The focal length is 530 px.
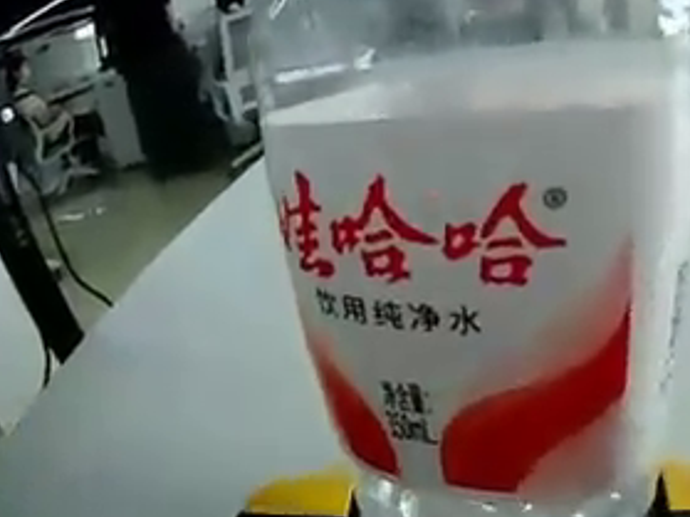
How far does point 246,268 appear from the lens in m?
0.288

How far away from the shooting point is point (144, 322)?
267 mm

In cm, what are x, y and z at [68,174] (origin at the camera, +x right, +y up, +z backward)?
(-220.4, 60.5, -362.2)

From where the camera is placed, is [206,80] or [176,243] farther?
[206,80]

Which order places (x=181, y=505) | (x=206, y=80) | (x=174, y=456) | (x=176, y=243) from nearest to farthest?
(x=181, y=505) < (x=174, y=456) < (x=176, y=243) < (x=206, y=80)

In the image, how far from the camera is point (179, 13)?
3.056 m

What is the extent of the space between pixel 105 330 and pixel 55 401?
0.055 m

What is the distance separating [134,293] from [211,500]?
0.566 feet

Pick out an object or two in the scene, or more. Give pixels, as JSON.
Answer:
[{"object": "clear water bottle", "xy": [481, 258]}]

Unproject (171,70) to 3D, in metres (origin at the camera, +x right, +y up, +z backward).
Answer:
(-1.150, 1.135, -3.030)

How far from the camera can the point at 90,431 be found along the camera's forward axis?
0.200 meters

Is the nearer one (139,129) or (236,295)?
(236,295)

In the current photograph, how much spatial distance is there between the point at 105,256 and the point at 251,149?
1149 mm

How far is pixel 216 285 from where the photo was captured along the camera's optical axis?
11.09 inches

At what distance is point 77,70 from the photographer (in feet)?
12.341

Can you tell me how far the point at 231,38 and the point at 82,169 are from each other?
1.940 metres

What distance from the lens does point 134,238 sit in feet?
8.445

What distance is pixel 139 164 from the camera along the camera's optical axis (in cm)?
370.1
